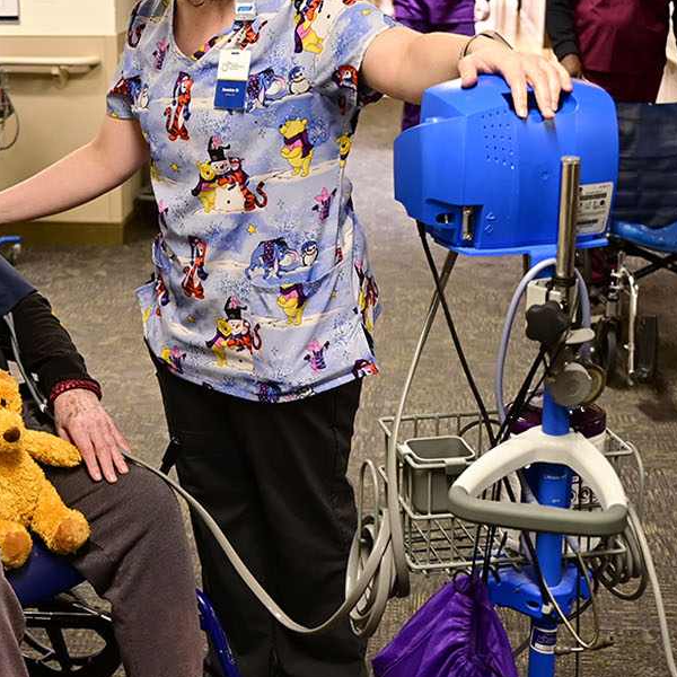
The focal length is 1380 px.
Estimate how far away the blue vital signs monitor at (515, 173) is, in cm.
140.7
